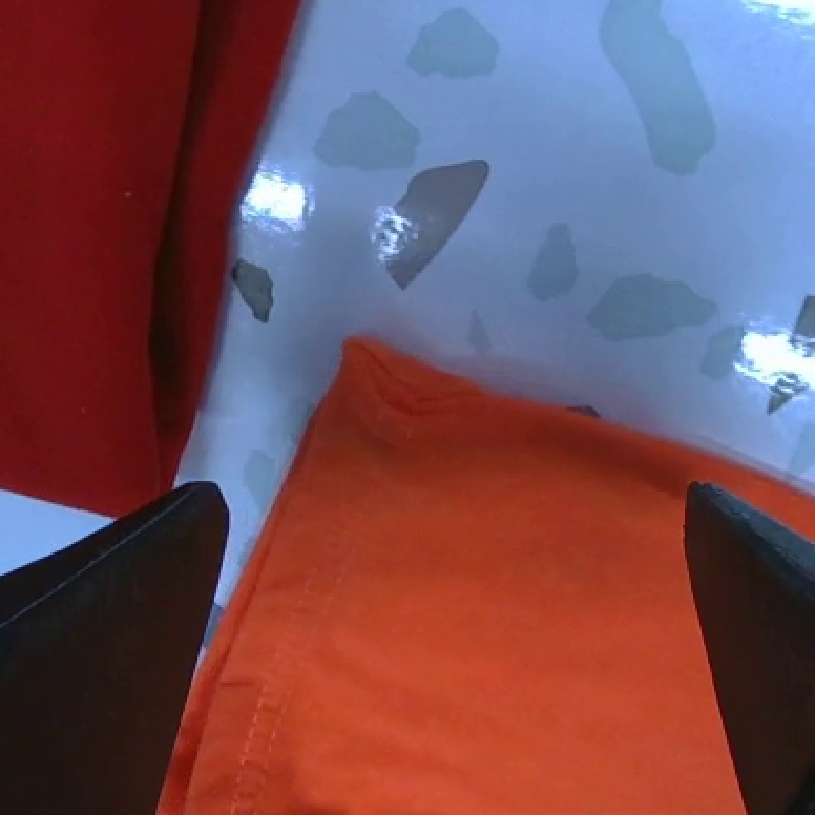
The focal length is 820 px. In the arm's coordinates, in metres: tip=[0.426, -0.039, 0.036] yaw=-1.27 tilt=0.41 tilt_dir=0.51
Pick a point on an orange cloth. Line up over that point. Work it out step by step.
Orange cloth: pixel (456, 671)
Spot straight below the gripper: (463, 446)
Offset right in the picture ~ -0.002 m
Offset up in the picture ~ -0.063 m
Picture right, in the arm's axes = (cos(yaw), sin(yaw)) = (cos(-1.27), sin(-1.27)) = (0.296, -0.955)
Picture up, in the arm's axes = (-sin(yaw), cos(yaw)) = (0.955, 0.296)
Move = offset right * picture right + offset up * picture up = -0.002 * (0.296, -0.955) + (-0.063) * (0.955, 0.296) = (-0.061, -0.017) m
New position = tip + move = (0.426, -0.039) + (-0.061, -0.017) = (0.365, -0.056) m
Length of the move = sqrt((-0.061)**2 + (-0.017)**2) = 0.063 m
Lined up before the move (within 0.02 m)? 0.063 >= 0.02, so no
